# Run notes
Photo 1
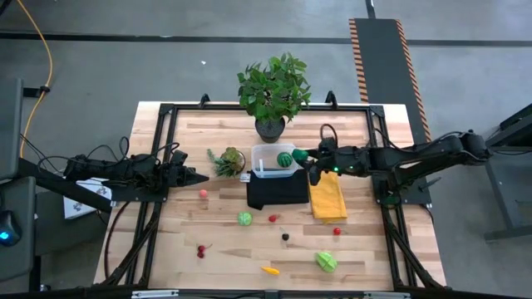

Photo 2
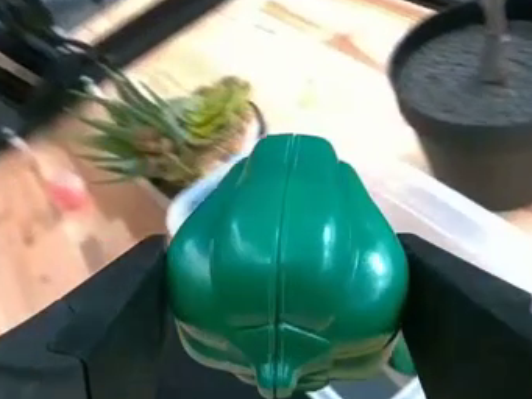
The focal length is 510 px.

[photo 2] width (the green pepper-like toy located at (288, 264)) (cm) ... 4
